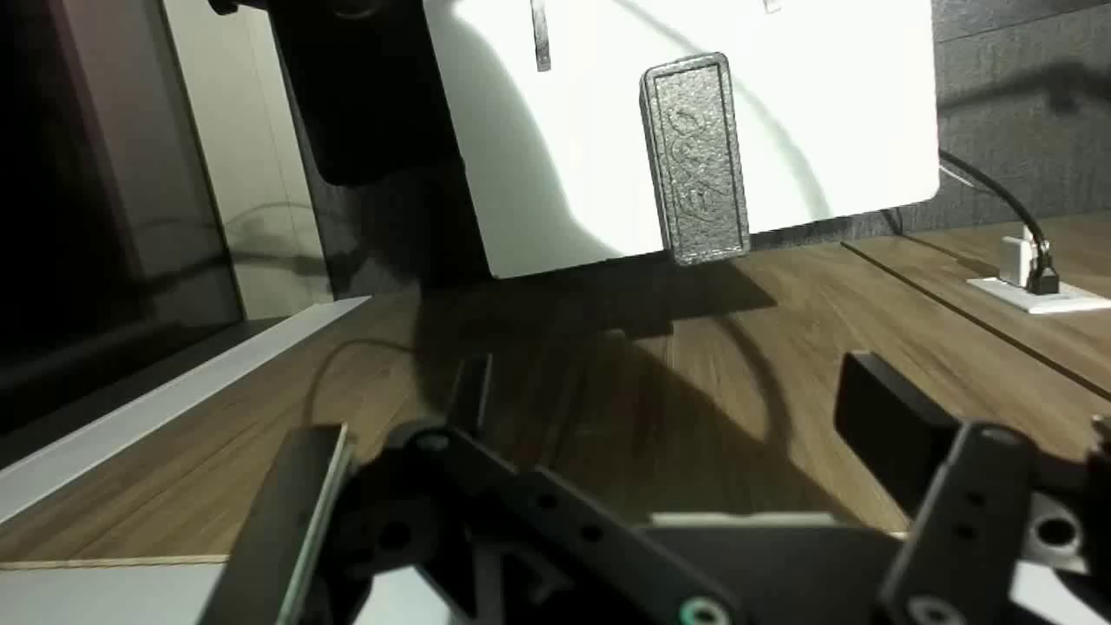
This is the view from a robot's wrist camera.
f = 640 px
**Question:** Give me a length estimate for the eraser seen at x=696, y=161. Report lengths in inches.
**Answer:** around 5.2 in

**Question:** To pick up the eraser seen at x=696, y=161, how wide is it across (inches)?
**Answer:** around 2.3 in

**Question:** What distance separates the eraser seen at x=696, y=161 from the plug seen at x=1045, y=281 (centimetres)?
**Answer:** around 53.0 cm

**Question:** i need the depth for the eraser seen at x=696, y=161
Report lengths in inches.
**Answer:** around 16.4 in

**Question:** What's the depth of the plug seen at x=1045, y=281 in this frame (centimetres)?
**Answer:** around 69.8 cm

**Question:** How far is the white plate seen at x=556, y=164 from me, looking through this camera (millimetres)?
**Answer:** around 435 mm

